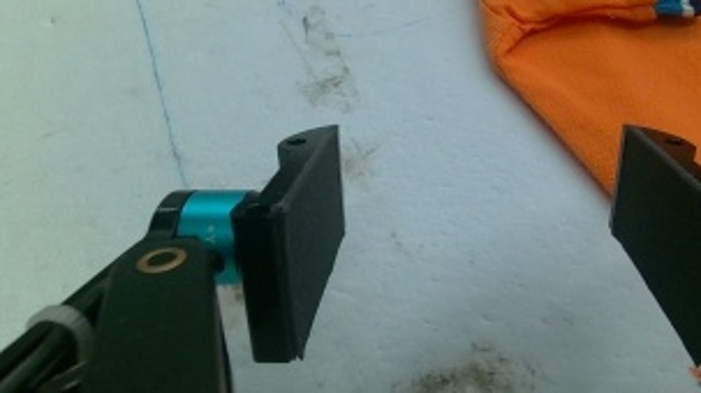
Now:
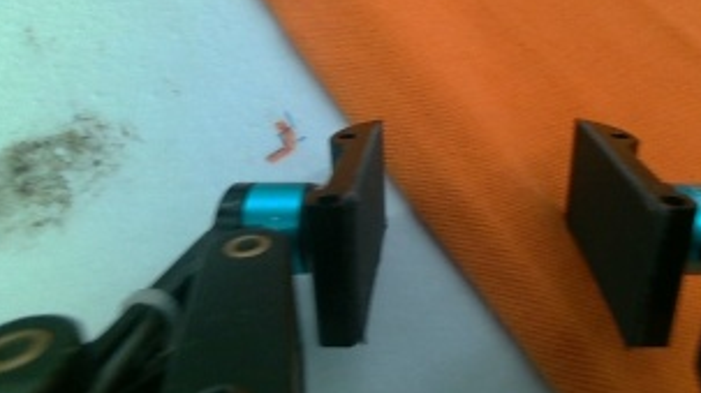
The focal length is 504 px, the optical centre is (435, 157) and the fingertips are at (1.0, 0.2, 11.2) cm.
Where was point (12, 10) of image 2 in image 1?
[371, 210]
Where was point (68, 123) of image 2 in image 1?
[468, 353]
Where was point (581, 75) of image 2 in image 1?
out of view
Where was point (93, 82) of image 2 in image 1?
[477, 302]
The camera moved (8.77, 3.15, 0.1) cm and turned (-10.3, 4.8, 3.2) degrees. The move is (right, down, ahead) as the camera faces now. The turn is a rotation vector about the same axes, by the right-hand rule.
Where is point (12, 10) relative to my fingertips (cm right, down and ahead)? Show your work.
In image 1: (371, 210)
Lens distortion: small
With the camera's turn undone = (371, 210) rotated by (10.3, -4.8, -3.2) degrees = (328, 124)
Shift in x = 328 − 12 = 316 px
Pixels from centre = 328 − 435 = -107 px
Depth = (focal length × move right − pixels from centre × move ahead) / shift = (504 × 8.77 − (-107) × 0.1) / 316 = (4420.08 − (-10.7)) / 316 = 4430.78 / 316 = 14.0 cm
Right of the camera ≈ -11.9 cm
Down from the camera ≈ -4.1 cm
From the fingertips = (right, down, depth) − fingertips = (-11.9, -4.1, 14.0) − (1.0, 0.2, 11.2) = (-12.9, -4.3, 2.8) cm
If I closed now, would that point be between the fingertips? no
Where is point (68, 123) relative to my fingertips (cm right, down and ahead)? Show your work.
In image 1: (468, 353)
Lens distortion: small
With the camera's turn undone = (468, 353) rotated by (10.3, -4.8, -3.2) degrees = (433, 253)
Shift in x = 433 − 68 = 365 px
Pixels from centre = 433 − 435 = -2 px
Depth = (focal length × move right − pixels from centre × move ahead) / shift = (504 × 8.77 − (-2) × 0.1) / 365 = (4420.08 − (-0.2)) / 365 = 4420.28 / 365 = 12.1 cm
Right of the camera = (x − centre x) × depth / focal length = (68 − 435) × 12.1 / 504 = -8.8 cm
Down from the camera = (y − centre y) × depth / focal length = (123 − 157) × 12.1 / 504 = -0.8 cm
From the fingertips = (right, down, depth) − fingertips = (-8.8, -0.8, 12.1) − (1.0, 0.2, 11.2) = (-9.8, -1.0, 0.9) cm
If I closed now, would that point be between the fingertips? no
